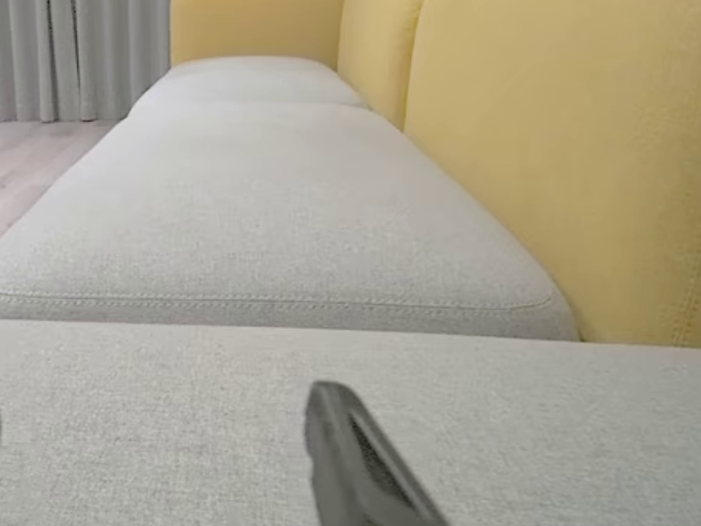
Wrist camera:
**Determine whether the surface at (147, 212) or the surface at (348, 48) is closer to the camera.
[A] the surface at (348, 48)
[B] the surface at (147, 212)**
B

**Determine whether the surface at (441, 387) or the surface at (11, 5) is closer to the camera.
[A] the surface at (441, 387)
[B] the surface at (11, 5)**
A

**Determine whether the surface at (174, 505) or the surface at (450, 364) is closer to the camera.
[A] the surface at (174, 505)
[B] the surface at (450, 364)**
A

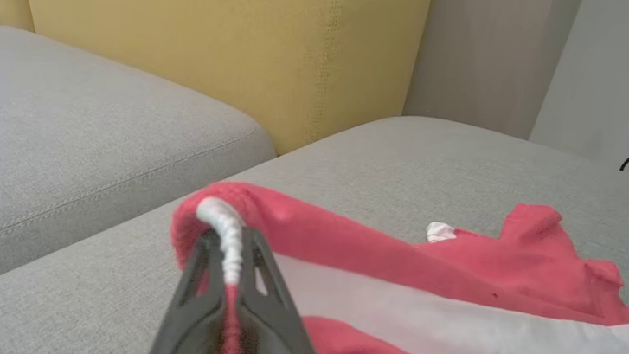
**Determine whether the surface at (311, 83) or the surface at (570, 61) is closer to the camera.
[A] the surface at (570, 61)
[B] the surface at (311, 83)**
B

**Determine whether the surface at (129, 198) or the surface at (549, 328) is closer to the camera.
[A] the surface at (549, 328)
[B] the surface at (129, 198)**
A

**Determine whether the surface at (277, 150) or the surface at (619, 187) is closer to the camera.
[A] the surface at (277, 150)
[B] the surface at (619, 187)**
B

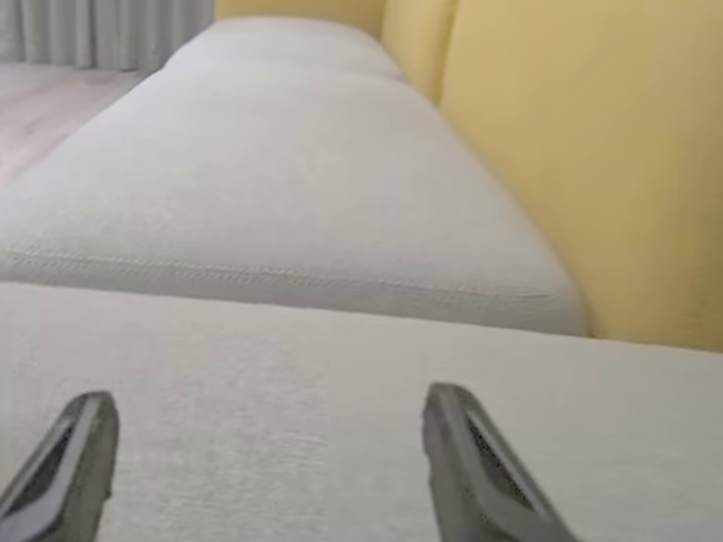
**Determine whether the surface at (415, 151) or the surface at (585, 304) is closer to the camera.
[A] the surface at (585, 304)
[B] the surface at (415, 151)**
A

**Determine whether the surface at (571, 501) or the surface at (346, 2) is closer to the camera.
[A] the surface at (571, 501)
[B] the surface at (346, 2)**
A

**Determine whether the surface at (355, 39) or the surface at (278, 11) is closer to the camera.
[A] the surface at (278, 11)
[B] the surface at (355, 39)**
B

